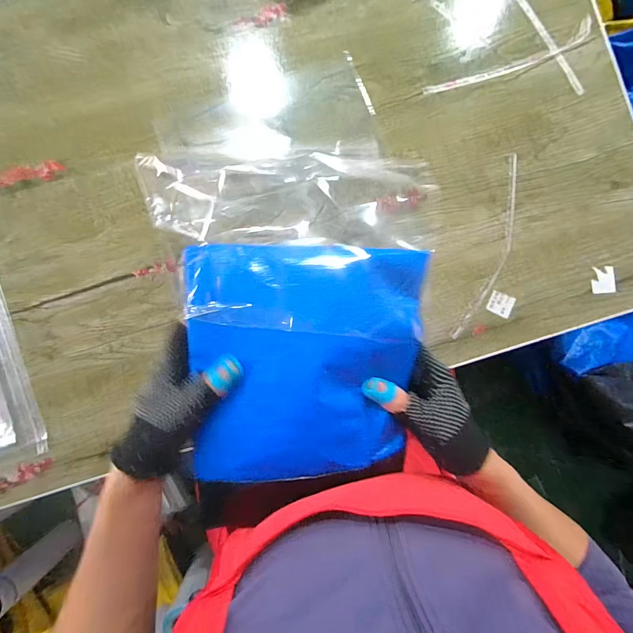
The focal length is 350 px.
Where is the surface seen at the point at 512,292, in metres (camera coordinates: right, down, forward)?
(0.242, -0.029, 0.435)

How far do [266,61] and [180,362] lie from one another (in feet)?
1.279

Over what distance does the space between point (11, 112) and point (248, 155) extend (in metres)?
0.293

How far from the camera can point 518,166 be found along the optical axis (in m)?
0.442

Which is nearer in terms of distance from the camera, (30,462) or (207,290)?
(207,290)

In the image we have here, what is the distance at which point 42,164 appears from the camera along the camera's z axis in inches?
16.73

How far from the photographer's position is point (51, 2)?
1.411ft

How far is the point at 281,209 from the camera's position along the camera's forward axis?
42.0 centimetres

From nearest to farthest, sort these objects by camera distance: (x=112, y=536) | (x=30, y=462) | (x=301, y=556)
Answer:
(x=301, y=556)
(x=112, y=536)
(x=30, y=462)

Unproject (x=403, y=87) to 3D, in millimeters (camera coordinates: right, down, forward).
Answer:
(109, -288, 443)

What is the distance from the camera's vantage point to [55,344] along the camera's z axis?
1.365 ft

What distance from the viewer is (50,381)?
0.413 meters

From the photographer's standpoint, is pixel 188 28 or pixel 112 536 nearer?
pixel 112 536

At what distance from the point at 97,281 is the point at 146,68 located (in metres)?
0.268

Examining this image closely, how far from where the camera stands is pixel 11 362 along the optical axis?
16.17 inches

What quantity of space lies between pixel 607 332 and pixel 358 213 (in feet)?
1.651

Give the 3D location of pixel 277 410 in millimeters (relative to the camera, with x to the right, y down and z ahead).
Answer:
(-31, 76, 283)

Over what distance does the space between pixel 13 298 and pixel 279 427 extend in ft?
1.212

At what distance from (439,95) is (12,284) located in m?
0.567

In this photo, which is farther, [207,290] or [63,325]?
[63,325]

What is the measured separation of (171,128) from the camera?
16.98 inches

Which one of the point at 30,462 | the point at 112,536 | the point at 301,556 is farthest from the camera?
the point at 30,462

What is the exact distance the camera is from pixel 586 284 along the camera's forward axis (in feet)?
1.434
